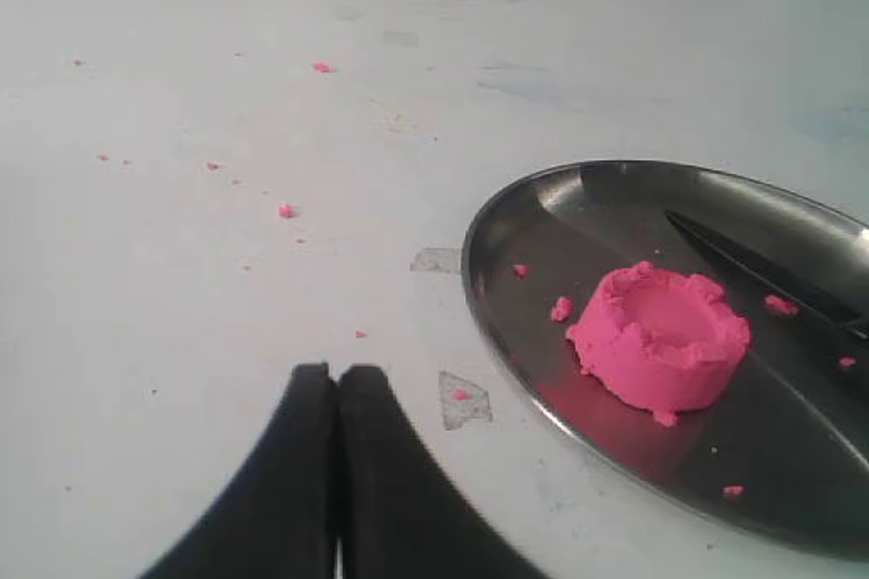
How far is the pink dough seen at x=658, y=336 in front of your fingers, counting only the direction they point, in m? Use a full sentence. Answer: Ignoring sideways offset, the pink dough seen at x=658, y=336 is ahead of the fingertips along the tool axis by 0.205 m.
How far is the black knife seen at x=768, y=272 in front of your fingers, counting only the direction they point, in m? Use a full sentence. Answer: Ignoring sideways offset, the black knife seen at x=768, y=272 is ahead of the fingertips along the tool axis by 0.297 m.
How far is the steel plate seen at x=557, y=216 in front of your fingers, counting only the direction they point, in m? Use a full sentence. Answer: Ignoring sideways offset, the steel plate seen at x=557, y=216 is ahead of the fingertips along the tool axis by 0.328 m.
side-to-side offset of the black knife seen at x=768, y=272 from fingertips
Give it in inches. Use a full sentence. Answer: The lateral move that lines the hand up with the black knife seen at x=768, y=272 is 9.0 in to the right.
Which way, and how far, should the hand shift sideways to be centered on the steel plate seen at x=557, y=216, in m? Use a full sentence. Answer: The lateral move that lines the hand up with the steel plate seen at x=557, y=216 is 0.126 m to the right.
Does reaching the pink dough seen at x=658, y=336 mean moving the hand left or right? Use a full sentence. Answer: With the gripper as reference, the pink dough seen at x=658, y=336 sits to the right.
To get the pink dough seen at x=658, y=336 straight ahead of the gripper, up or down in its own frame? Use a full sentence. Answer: In the gripper's own frame, the vertical direction toward the pink dough seen at x=658, y=336 is down.
